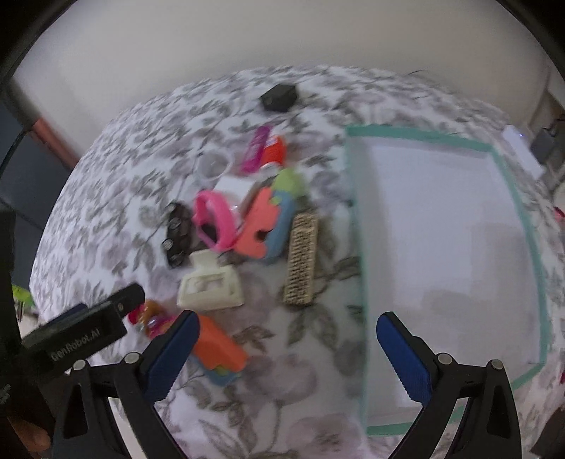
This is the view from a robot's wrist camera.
### I'd like to know the distance between the gold patterned bar located at <302, 261> and the orange block located at <219, 347>. Give it in cm. Round it.
10

### How far does the orange block located at <219, 347> lie from the point of view of this shot in cm? Round it.
16

### Does the gold patterned bar located at <302, 261> lie beyond 10 centimetres of the camera?
Yep

### 40 centimetres: is the spot at <410, 221> farther than that from the camera?
Nope

### How far does the camera sit from the spot at <271, 124> in cm? Round it.
28

### ok so the spot at <300, 116> and the spot at <384, 412>, which one is further away from the camera in this shot
spot at <300, 116>

### How far would I have to move to get from the spot at <410, 221> to the spot at <271, 124> in a straight line in cm? Round it.
23

